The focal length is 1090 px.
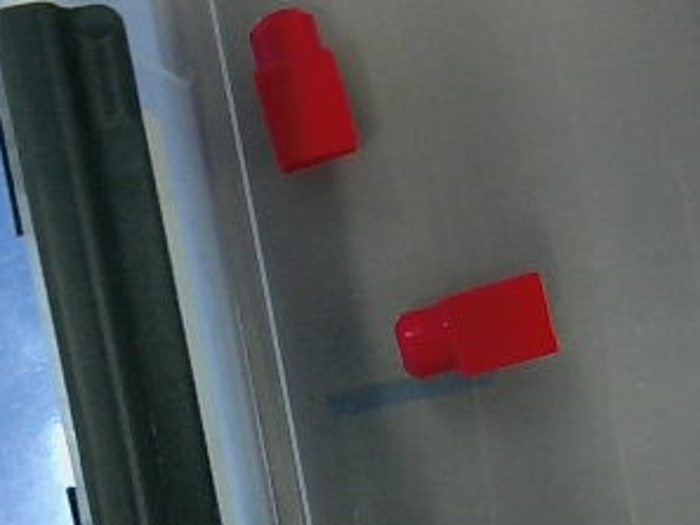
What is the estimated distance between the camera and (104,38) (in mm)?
281

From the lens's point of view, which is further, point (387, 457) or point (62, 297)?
point (387, 457)

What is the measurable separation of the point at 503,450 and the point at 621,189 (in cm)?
11.6

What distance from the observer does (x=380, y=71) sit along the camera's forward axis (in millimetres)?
446

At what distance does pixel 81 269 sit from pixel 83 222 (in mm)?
12

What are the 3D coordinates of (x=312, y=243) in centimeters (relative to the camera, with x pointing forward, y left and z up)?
(44.5, 1.5, 0.8)

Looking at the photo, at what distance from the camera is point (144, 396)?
0.277 metres

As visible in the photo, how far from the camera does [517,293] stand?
411mm

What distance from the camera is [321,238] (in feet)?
1.460

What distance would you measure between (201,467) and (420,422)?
0.179 metres

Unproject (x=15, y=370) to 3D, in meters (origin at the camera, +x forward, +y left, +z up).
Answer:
(0.444, 0.138, -0.045)

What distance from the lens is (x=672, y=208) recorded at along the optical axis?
44.8 cm

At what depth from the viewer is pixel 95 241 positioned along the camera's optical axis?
274 millimetres

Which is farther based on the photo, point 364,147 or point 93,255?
point 364,147

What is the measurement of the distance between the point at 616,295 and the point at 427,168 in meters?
0.092

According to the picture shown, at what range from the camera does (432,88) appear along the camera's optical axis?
44.6 cm

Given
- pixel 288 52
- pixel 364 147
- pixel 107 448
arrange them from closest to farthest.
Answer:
pixel 107 448
pixel 288 52
pixel 364 147

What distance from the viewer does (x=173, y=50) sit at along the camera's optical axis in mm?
443

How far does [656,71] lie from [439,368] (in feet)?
0.488

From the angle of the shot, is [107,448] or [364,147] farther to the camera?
[364,147]

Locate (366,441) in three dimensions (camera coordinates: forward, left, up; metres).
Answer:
(0.445, -0.007, -0.074)

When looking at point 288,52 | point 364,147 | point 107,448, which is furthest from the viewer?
point 364,147

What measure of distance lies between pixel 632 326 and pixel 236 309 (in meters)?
0.161
